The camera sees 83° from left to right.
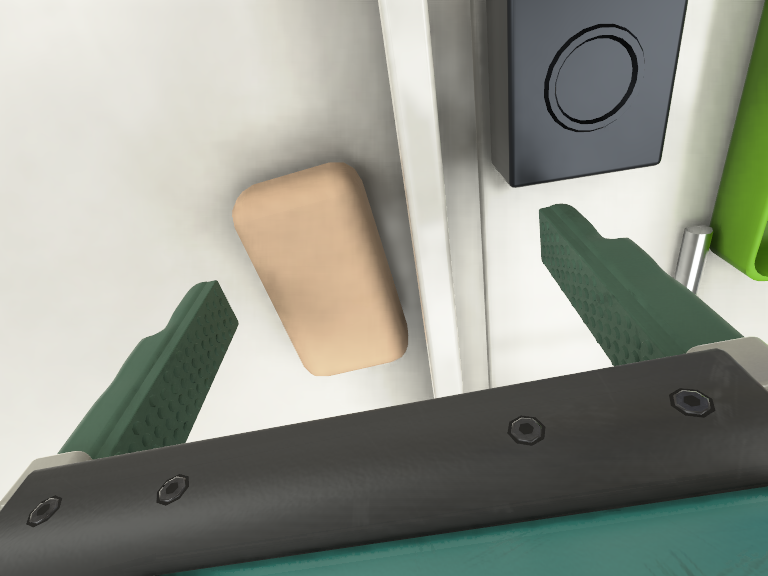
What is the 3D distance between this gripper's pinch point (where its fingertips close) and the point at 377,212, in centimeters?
3.9

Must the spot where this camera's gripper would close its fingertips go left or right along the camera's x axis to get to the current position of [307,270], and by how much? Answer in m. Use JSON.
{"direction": "left", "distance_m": 0.027}

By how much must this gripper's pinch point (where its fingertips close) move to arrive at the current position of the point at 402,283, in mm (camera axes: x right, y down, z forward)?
(11, 4, 48)

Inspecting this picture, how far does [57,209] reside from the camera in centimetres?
18.0

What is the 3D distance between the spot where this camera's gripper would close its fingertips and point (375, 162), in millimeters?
47

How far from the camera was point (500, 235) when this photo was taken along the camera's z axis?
187 mm

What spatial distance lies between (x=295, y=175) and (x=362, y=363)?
8.3 centimetres

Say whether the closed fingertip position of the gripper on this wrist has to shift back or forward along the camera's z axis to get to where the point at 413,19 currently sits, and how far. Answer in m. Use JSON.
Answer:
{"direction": "back", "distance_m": 0.041}

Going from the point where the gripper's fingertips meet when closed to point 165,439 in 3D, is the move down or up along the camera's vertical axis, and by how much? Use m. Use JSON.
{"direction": "down", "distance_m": 0.044}

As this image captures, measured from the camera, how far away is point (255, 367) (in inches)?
8.89

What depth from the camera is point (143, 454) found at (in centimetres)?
7.0

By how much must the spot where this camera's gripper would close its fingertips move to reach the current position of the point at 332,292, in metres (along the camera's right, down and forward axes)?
(-0.018, 0.008, 0.017)

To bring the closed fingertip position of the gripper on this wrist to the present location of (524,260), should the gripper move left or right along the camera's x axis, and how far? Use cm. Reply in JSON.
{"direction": "right", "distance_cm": 6.4}

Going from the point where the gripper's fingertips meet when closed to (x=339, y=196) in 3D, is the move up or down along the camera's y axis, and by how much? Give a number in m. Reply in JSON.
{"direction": "up", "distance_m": 0.025}

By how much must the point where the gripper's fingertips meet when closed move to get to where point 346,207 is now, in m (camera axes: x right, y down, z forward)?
(-0.011, -0.022, 0.001)

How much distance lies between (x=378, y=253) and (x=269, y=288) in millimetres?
45

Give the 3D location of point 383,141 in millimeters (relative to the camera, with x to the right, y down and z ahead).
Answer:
(0, -56, 168)

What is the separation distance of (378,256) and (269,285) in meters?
0.04

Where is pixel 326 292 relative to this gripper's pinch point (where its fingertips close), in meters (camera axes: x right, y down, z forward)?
(-0.020, 0.008, 0.017)

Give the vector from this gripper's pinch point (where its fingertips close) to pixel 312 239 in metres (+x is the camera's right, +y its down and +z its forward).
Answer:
(-0.024, -0.011, 0.006)
